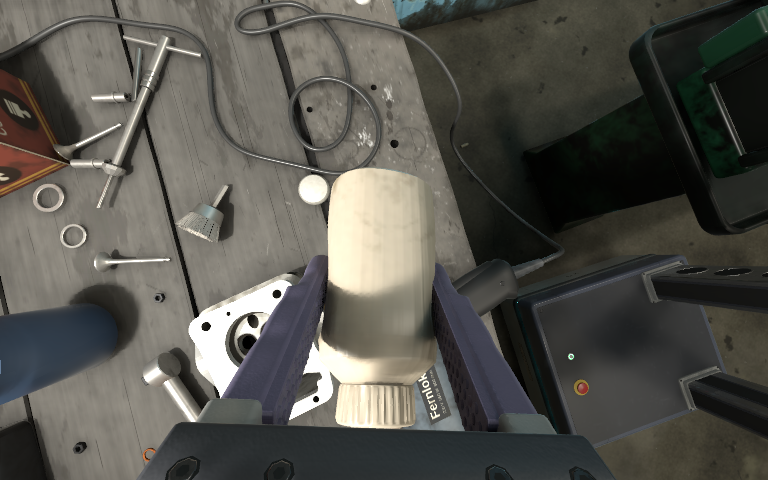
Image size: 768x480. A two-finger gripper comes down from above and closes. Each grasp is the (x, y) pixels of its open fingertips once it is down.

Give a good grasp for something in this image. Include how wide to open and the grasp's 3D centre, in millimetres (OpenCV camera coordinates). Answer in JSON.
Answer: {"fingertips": [[196, 200], [235, 219]], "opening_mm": 50, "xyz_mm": [-193, -34, 331]}

